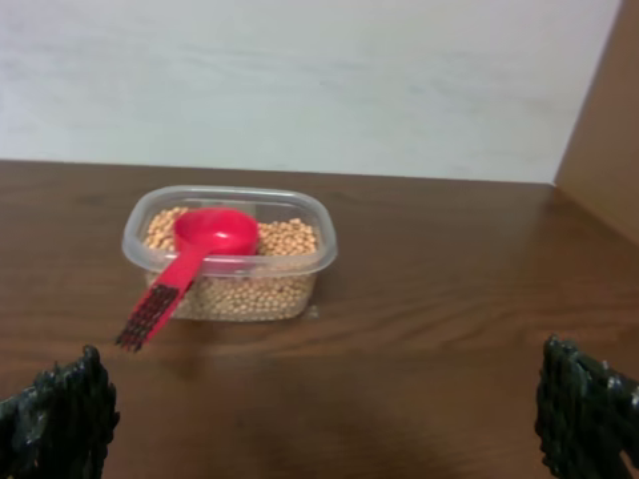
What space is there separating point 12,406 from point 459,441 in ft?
0.881

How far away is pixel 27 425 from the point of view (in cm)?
7.1

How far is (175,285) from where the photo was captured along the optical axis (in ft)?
0.847

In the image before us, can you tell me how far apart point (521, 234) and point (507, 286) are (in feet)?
0.429

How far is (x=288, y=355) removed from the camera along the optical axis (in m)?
0.322

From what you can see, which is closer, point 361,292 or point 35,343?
point 35,343

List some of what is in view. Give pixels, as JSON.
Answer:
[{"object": "clear tub", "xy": [309, 272]}, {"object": "red scoop", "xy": [199, 246]}]

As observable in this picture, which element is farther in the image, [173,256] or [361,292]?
[361,292]

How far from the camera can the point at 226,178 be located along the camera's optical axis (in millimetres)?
573

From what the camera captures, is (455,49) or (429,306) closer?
(429,306)

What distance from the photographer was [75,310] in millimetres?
335

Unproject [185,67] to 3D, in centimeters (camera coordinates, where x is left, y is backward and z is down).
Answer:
(16.3, -52.2, -21.0)

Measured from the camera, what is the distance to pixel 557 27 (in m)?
0.582

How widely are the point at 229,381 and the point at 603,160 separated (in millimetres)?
596

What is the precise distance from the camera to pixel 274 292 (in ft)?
1.054

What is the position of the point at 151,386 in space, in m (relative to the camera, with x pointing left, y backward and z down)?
(0.112, -0.284, 0.097)

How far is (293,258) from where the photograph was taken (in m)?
0.305

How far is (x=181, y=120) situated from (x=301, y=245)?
297 mm
